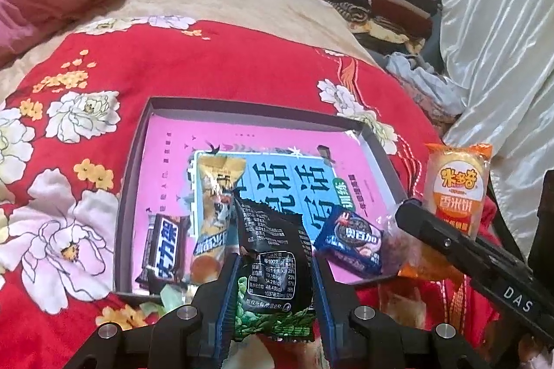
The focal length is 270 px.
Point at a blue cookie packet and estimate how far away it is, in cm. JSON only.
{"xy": [350, 242], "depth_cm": 24.6}
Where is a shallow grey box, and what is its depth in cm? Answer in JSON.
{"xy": [132, 199], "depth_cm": 21.8}
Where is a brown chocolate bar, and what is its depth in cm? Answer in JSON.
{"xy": [167, 249], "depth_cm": 19.6}
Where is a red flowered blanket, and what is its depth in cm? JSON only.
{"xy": [66, 155], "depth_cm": 20.3}
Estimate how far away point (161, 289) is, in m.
0.176
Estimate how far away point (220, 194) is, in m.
0.201
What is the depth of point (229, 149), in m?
0.302
